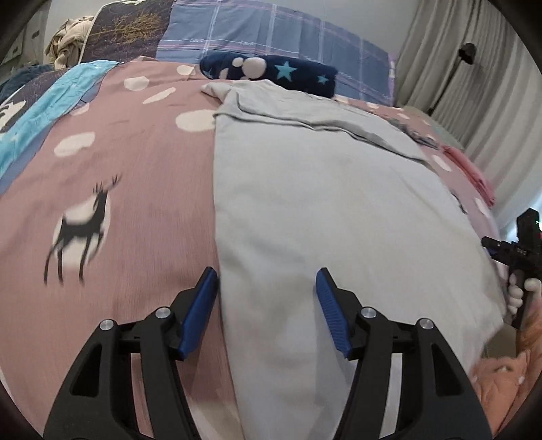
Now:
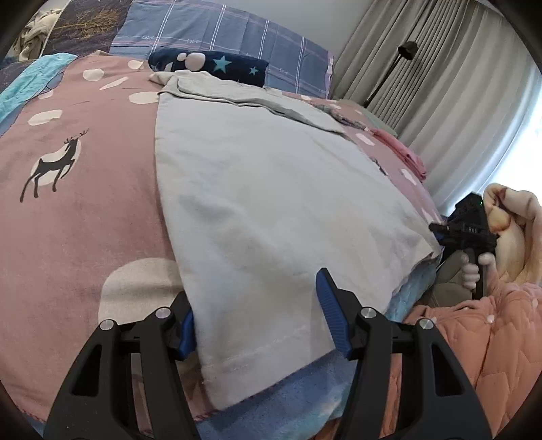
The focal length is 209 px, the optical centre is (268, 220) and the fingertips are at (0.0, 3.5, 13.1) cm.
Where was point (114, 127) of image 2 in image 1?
[157, 173]
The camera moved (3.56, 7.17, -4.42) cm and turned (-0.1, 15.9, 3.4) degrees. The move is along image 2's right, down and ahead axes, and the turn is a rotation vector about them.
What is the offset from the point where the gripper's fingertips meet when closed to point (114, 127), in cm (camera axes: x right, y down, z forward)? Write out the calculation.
Same point in image 1: (157, 173)
Lens distortion: too large to triangulate
Depth by eye ≈ 16.8 cm
Right of the camera ≈ -17.3 cm
Down from the camera ≈ -10.4 cm
From the fingertips = (right, down, depth) − fingertips = (-17.3, -10.4, 16.8) − (0.0, 3.5, 13.1) = (-17.3, -13.9, 3.7) cm
Is that point where the fingertips would close? no
